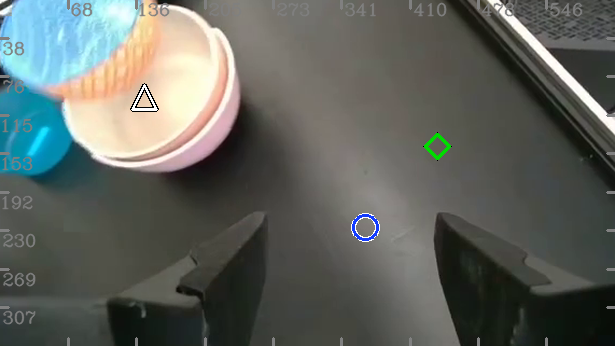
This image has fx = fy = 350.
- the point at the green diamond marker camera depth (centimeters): 40.3
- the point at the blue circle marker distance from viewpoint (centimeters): 38.5
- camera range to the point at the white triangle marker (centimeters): 40.7
